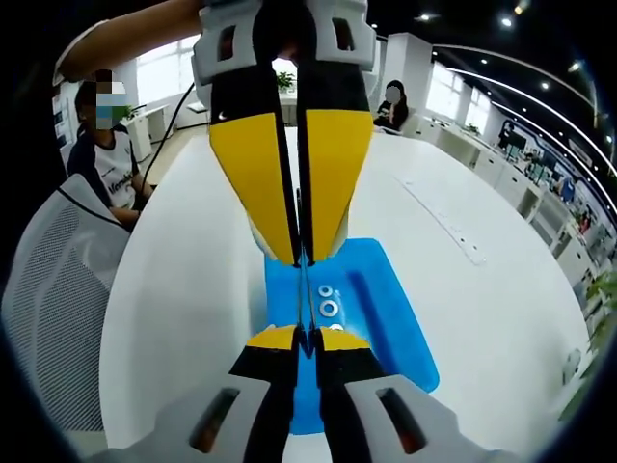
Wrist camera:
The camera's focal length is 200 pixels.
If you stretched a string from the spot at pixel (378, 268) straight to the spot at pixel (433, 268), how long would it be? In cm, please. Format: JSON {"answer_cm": 12.4}
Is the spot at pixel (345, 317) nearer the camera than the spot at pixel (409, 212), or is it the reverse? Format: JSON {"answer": "spot at pixel (345, 317)"}
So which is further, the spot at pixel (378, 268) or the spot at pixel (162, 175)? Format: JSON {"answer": "spot at pixel (162, 175)"}
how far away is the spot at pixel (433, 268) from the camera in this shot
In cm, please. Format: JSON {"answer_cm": 26.2}
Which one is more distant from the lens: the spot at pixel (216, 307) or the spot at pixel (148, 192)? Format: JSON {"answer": "spot at pixel (148, 192)"}
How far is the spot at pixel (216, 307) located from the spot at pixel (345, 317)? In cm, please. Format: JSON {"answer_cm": 13.9}
